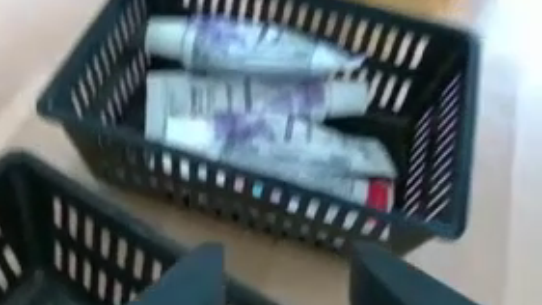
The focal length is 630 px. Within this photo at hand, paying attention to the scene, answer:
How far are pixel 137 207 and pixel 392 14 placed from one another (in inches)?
5.44

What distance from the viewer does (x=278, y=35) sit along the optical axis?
0.290 metres

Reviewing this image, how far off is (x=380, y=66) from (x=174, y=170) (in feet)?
0.385

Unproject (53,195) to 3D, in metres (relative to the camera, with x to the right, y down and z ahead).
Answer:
(-0.073, 0.015, 0.204)

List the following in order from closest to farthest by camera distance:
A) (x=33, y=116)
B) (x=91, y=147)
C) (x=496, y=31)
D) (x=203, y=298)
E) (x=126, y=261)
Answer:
(x=203, y=298)
(x=126, y=261)
(x=91, y=147)
(x=33, y=116)
(x=496, y=31)

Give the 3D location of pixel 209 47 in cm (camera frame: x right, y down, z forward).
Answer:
(-2.9, -4.8, 28.6)

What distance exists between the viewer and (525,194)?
295 millimetres

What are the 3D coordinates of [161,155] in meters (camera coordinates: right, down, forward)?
(-0.040, 0.001, 0.221)

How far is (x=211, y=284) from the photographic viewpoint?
87 mm

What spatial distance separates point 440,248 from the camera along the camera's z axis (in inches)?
10.62

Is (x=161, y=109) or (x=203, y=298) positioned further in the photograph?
(x=161, y=109)

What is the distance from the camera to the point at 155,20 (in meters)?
0.293

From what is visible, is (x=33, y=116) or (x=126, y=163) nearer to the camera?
(x=126, y=163)

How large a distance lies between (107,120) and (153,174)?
4.5 centimetres

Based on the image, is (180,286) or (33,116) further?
(33,116)

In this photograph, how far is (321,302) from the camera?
0.245m

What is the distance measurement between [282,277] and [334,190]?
4.2cm

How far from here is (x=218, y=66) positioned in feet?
0.942

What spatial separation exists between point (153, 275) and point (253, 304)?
39 millimetres

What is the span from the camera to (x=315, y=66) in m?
0.288

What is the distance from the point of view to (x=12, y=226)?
21.1 cm

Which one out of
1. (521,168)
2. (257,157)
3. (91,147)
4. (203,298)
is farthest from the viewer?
(521,168)
